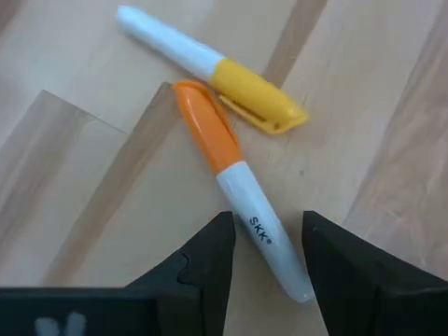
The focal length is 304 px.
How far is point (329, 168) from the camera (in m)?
0.098
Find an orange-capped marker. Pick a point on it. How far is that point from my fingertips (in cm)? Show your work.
Where the fingertips would meet: pixel (267, 221), depth ≈ 10.9 cm
Orange-capped marker: pixel (237, 190), depth ≈ 9.3 cm
Forward = object depth - fingertip depth = 9.3 - 10.9 = -1.6 cm
Right of the fingertips ≈ -1.1 cm
Down from the fingertips ≈ -1.2 cm
Straight-line distance = sqrt(forward^2 + right^2 + down^2) = sqrt((-1.6)^2 + (-1.1)^2 + (-1.2)^2) = 2.3 cm
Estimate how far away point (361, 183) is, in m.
0.097
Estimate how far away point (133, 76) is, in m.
0.107
